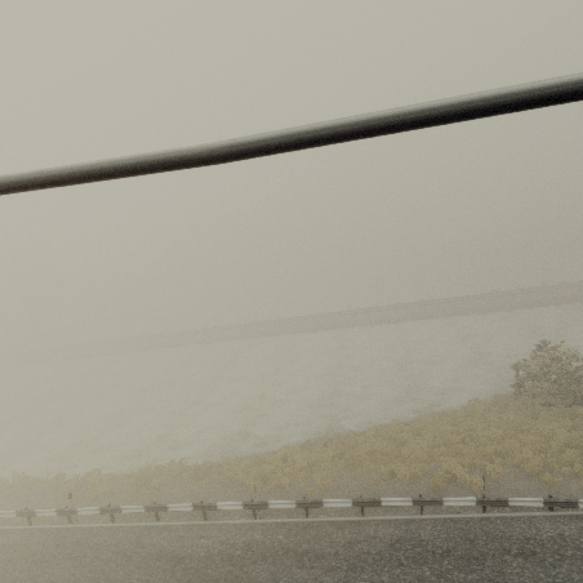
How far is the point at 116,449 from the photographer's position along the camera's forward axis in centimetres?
2403

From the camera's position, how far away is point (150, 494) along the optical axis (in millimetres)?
17986

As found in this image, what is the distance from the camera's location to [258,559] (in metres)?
13.2

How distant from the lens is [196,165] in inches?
59.8

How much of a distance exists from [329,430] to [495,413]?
323 inches

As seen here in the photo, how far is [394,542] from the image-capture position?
43.7ft

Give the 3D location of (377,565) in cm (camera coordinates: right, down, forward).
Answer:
(253, 828, 1243)

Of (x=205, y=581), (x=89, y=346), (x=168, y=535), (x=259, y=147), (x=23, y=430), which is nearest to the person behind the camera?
(x=259, y=147)

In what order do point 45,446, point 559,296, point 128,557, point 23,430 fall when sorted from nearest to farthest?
1. point 128,557
2. point 45,446
3. point 23,430
4. point 559,296

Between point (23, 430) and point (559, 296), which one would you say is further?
point (559, 296)

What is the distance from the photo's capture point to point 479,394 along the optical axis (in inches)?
952

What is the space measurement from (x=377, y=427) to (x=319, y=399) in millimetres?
6497

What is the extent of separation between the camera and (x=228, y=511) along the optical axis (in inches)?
636

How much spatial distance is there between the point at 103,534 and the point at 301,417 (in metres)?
12.4

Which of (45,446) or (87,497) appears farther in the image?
(45,446)

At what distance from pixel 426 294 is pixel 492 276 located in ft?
37.3

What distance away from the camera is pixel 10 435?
28573mm

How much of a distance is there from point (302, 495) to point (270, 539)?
278cm
